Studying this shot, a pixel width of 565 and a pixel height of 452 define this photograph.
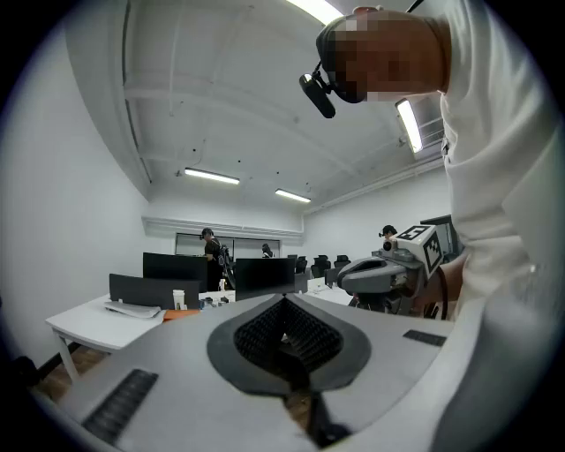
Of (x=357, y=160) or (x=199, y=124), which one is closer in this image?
(x=199, y=124)

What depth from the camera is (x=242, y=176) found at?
144.85 inches

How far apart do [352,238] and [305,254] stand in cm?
203.5

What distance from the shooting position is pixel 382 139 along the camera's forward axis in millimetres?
2236

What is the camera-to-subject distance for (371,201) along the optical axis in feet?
10.756

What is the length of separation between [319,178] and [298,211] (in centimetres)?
180.4

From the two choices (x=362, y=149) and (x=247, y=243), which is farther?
(x=247, y=243)

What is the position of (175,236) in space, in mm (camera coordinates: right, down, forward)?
(-3202, 271, 3369)

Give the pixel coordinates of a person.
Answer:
(209, 247)

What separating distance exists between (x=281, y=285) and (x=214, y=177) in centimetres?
266.9

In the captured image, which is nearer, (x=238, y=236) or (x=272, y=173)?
(x=272, y=173)

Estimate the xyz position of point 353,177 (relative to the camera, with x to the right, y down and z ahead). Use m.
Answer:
(2.189, -1.517, 3.682)

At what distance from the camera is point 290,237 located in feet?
17.100

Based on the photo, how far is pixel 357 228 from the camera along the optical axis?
352.1 centimetres

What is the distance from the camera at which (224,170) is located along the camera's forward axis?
339.5 centimetres

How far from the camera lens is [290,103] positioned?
174.1 cm

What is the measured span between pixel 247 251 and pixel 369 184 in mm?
4389

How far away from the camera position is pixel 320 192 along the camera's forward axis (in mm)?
4698
